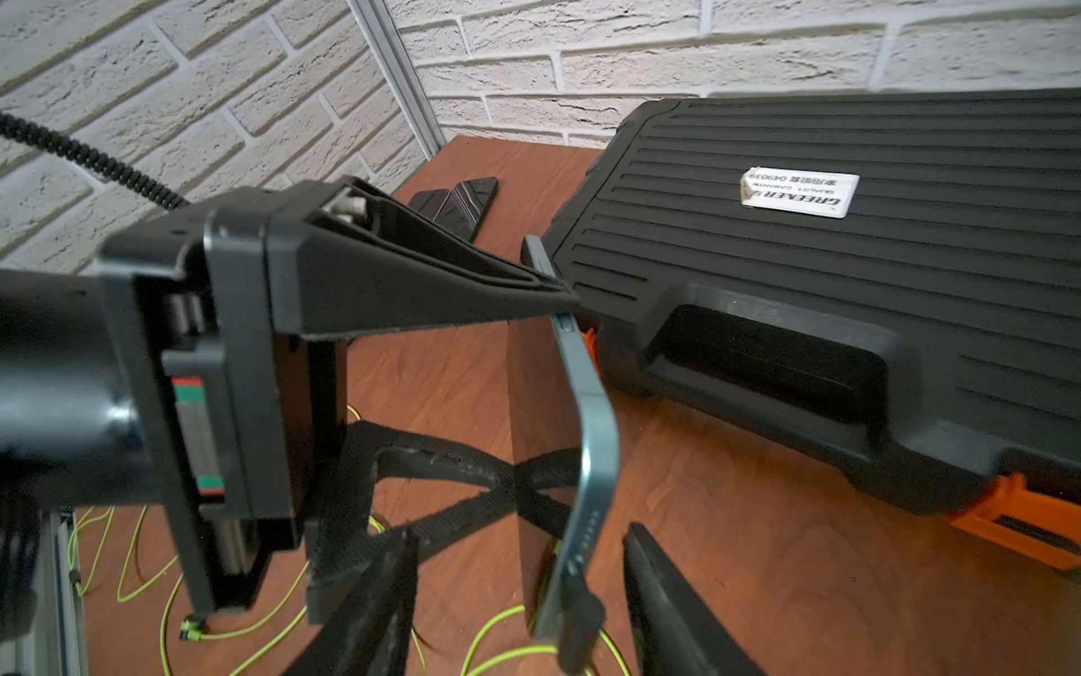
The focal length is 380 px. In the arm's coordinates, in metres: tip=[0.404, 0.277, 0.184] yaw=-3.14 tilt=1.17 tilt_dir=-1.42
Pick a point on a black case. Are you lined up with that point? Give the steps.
Black case: pixel (876, 336)
Spot straight below the gripper: (619, 614)
Offset right in the picture: about 0.151 m
Offset up in the picture: about 0.098 m
Picture right, in the arm's axes = (cos(yaw), sin(yaw)) = (cos(-3.14), sin(-3.14)) = (-1.000, -0.002)
Picture up, in the arm's axes = (-sin(yaw), cos(yaw)) = (0.002, -1.000)
Move = offset right * picture right + offset up * picture up = 0.151 * (-1.000, -0.002) + 0.098 * (0.002, -1.000) = (-0.151, -0.098) m
Target = tip + move = (0.404, 0.277) + (-0.151, -0.098) = (0.253, 0.179) m
Distance to move = sqrt((-0.151)^2 + (-0.098)^2) = 0.180 m
Lined up (within 0.02 m)? 0.180 >= 0.02, so no
